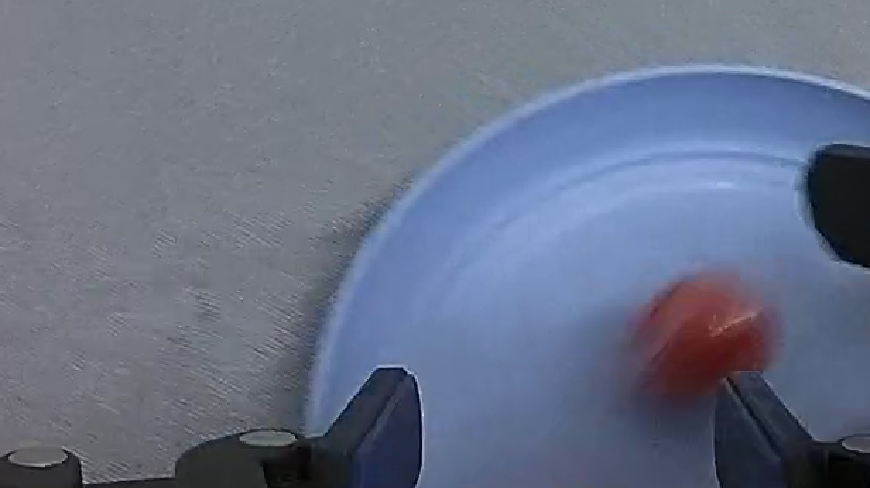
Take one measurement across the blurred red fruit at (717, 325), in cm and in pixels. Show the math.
True size ≈ 3.3 cm
Edges: (634, 365), (763, 304)
Size in pixels = √((763 − 634)² + (365 − 304)²) = 143 px
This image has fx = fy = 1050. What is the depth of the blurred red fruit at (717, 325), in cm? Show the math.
Distance from the camera = focal length × true size / size in pixels = 1050 × 3.3 / 143 = 24.2 cm
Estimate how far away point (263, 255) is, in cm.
25.6
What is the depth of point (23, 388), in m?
0.224
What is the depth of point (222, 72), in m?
0.289
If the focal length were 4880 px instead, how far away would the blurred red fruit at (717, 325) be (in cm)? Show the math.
Distance from the camera = focal length × true size / size in pixels = 4880 × 3.3 / 143 = 112.6 cm
